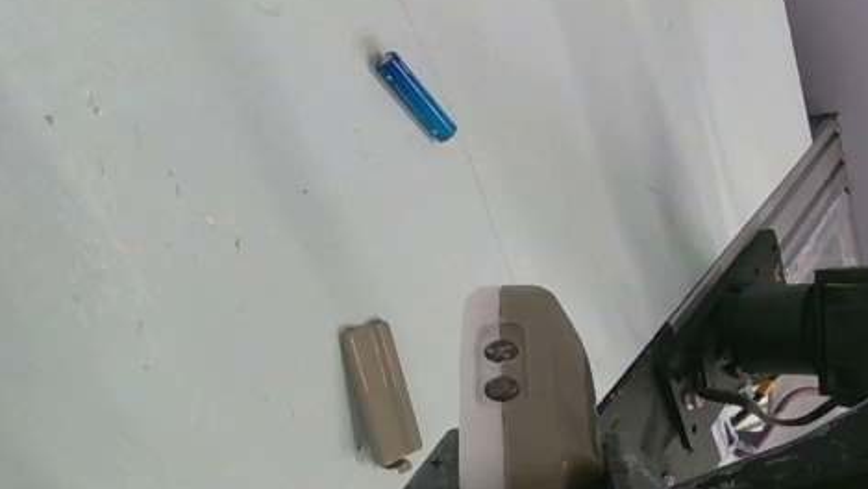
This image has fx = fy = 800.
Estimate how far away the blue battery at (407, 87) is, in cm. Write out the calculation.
Physical size ~ 4.2 cm
Opposite edges: (383, 58), (449, 138)
Size in the image = sqrt((449 - 383)**2 + (138 - 58)**2) = 104 px
Distance = focal length * physical size / size in the image = 800 * 4.2 / 104 = 32.3 cm
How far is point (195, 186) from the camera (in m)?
0.264
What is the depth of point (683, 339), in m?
0.516
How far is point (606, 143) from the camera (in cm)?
45.7
